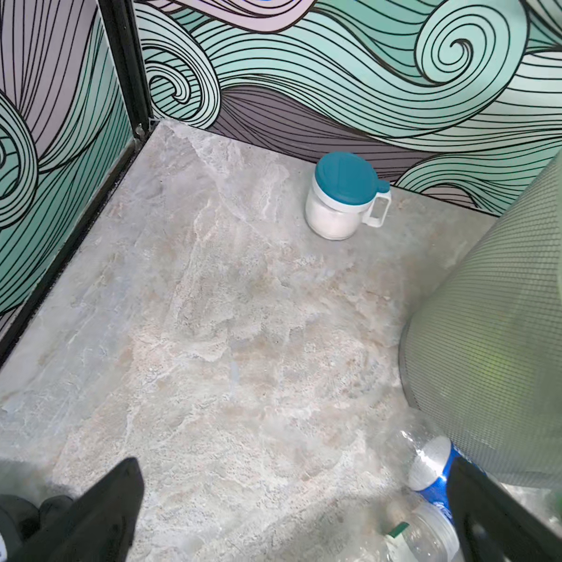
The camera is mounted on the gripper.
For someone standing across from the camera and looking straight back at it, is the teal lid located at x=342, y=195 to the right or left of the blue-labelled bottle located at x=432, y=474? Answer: right
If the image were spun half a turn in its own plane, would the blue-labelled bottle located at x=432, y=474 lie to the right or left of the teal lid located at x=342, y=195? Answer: left
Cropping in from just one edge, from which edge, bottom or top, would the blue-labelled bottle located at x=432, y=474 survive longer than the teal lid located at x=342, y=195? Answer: top
